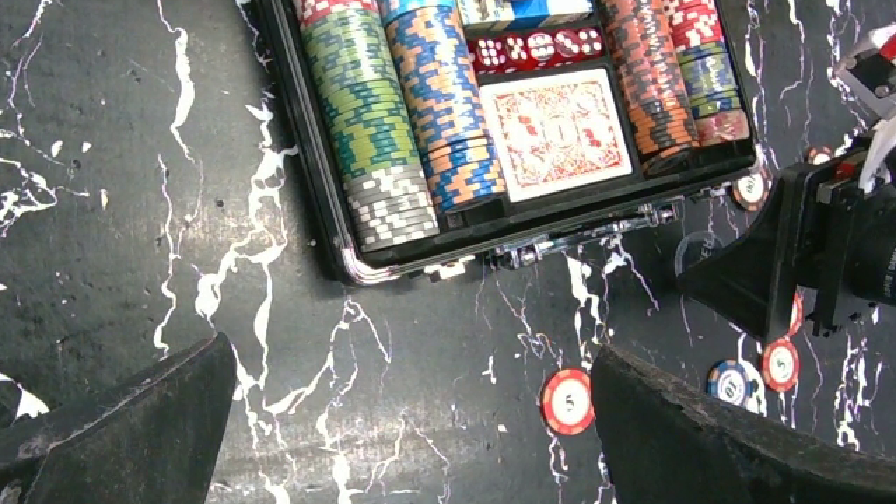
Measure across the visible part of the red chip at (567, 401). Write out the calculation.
Actual span ≈ 4.0 cm
Opposite edges: (567, 368), (567, 434)
Span in pixels = 434 − 368 = 66 px
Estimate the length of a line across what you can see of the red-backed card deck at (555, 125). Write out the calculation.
Actual span ≈ 6.5 cm
Opposite edges: (543, 76), (571, 188)
Span in pixels = √((571 − 543)² + (188 − 76)²) = 115 px
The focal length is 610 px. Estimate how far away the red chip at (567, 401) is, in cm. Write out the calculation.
Depth = focal length × actual span / span in pixels = 610 × 4.0 / 66 = 37.0 cm
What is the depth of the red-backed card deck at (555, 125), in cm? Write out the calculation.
Depth = focal length × actual span / span in pixels = 610 × 6.5 / 115 = 34.5 cm
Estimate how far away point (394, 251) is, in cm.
28.4
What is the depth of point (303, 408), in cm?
30.4
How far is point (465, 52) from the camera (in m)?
0.301
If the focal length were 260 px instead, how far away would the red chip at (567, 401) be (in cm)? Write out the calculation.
Depth = focal length × actual span / span in pixels = 260 × 4.0 / 66 = 15.8 cm
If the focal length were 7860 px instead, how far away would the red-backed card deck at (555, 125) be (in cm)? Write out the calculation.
Depth = focal length × actual span / span in pixels = 7860 × 6.5 / 115 = 444.3 cm
